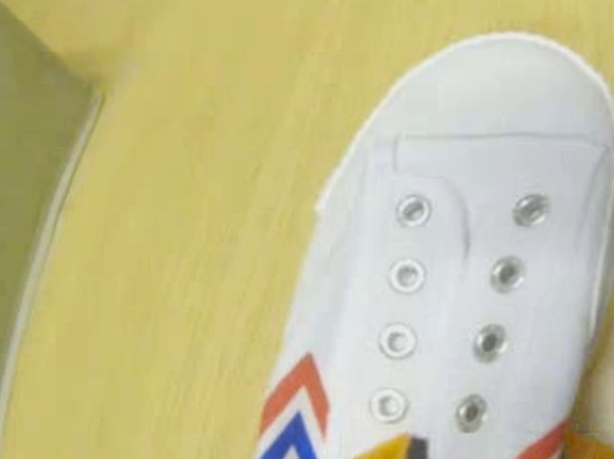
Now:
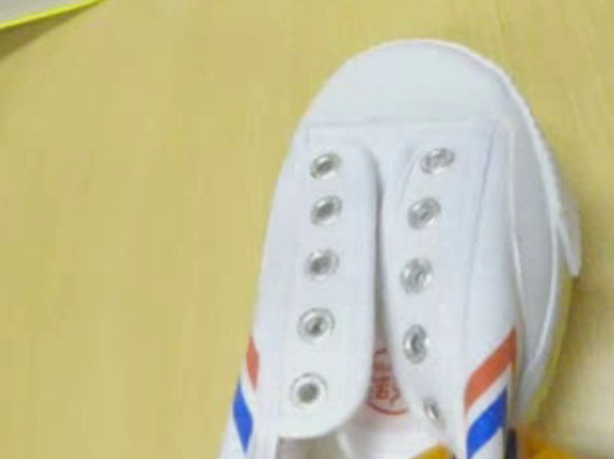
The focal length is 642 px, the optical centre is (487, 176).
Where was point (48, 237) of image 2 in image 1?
[295, 64]
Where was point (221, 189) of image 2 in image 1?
out of view
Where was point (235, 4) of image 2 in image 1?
out of view
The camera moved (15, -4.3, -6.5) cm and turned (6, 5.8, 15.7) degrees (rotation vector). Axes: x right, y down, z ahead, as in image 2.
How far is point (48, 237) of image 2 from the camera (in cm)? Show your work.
Same point in image 1: (295, 64)
Lens distortion: too large to triangulate
Estimated depth ≈ 32.1 cm
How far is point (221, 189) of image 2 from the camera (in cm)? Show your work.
Same point in image 1: out of view, so can't triangulate
Estimated depth ≈ 28.6 cm
